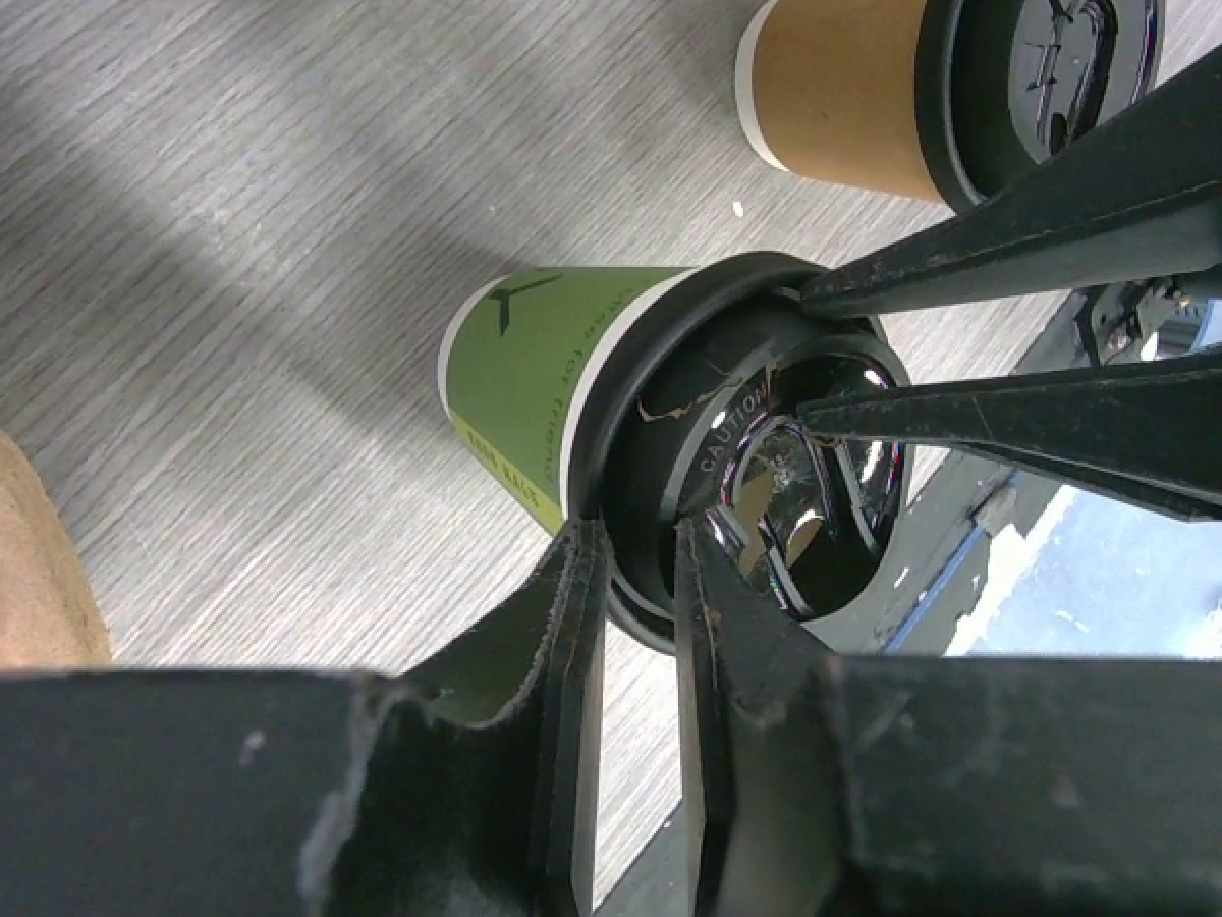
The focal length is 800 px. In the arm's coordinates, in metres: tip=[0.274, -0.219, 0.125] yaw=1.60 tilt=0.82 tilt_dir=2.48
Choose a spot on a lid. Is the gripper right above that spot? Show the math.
Lid: at (1043, 29)
Where the gripper would land: (635, 530)
Offset right in the picture ≈ 0.131 m
Offset up in the picture ≈ 0.101 m
Picture right, in the arm's axes = (cos(yaw), sin(yaw)) = (cos(1.60), sin(1.60)) = (-0.029, 1.000)
Picture up, in the arm's axes = (-sin(yaw), cos(yaw)) = (-1.000, -0.029)
Move = offset right × picture right + offset up × picture up = 0.131 × (-0.029, 1.000) + 0.101 × (-1.000, -0.029) = (-0.105, 0.128) m
Target = tip + move = (0.274, -0.219) + (-0.105, 0.128) = (0.169, -0.091) m
Distance to move = √((-0.105)² + 0.128²) = 0.166 m
Lined up (within 0.02 m)? 0.166 ≥ 0.02, so no
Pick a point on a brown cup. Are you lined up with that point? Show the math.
Brown cup: at (925, 72)
Where the gripper would land: (635, 530)
Offset right in the picture ≈ 0.104 m
Offset up in the picture ≈ 0.091 m
Picture right, in the arm's axes = (cos(yaw), sin(yaw)) = (cos(1.60), sin(1.60)) = (-0.029, 1.000)
Picture up, in the arm's axes = (-sin(yaw), cos(yaw)) = (-1.000, -0.029)
Move = offset right × picture right + offset up × picture up = 0.104 × (-0.029, 1.000) + 0.091 × (-1.000, -0.029) = (-0.094, 0.101) m
Target = tip + move = (0.274, -0.219) + (-0.094, 0.101) = (0.180, -0.118) m
Distance to move = √((-0.094)² + 0.101²) = 0.138 m
Lined up (within 0.02 m)? 0.138 ≥ 0.02, so no
